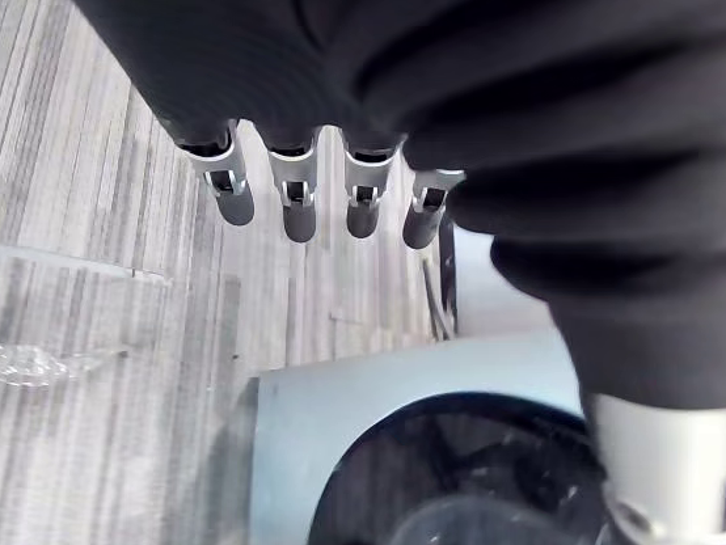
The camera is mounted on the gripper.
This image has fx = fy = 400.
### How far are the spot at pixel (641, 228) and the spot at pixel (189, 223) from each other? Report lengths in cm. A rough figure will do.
65 cm

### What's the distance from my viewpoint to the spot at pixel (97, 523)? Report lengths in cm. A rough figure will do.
49 cm

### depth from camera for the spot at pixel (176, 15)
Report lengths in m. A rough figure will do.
0.07 m

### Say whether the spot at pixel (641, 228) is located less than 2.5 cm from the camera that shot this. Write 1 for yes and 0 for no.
0

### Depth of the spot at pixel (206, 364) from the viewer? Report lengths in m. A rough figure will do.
0.60 m

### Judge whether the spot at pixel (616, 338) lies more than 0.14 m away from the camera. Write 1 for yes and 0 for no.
0

